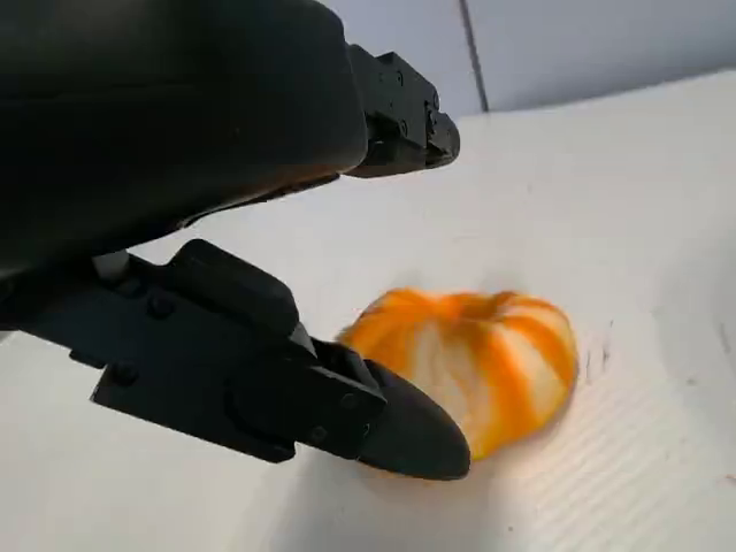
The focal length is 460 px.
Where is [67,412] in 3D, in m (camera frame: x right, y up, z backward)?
(-0.229, -0.101, -0.334)

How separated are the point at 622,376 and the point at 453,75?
1.226 feet

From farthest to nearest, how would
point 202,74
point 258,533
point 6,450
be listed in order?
point 6,450 → point 258,533 → point 202,74

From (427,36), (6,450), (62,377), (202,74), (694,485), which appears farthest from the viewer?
(427,36)

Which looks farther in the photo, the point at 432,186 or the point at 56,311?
the point at 432,186

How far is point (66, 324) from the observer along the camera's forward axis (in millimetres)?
72

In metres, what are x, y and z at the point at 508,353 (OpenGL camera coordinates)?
(0.053, -0.030, -0.177)

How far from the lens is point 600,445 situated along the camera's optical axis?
18.0 centimetres

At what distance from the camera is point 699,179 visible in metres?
0.297

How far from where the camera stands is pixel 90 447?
0.956 ft

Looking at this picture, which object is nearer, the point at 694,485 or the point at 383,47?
the point at 694,485

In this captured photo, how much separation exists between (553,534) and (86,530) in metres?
0.235

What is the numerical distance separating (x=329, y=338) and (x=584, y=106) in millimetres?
343

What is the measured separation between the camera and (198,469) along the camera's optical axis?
0.243 m

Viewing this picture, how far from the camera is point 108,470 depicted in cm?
26.8

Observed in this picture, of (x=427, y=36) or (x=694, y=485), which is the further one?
(x=427, y=36)

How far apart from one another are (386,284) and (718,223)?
8.02 inches

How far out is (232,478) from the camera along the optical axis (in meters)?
0.230

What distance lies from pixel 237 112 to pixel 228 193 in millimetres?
12

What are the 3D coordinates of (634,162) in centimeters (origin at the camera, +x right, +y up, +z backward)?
(19.6, 8.7, -33.8)

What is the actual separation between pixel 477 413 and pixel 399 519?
5.7 cm

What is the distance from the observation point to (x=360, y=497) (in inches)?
7.77

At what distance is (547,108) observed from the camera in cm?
46.3
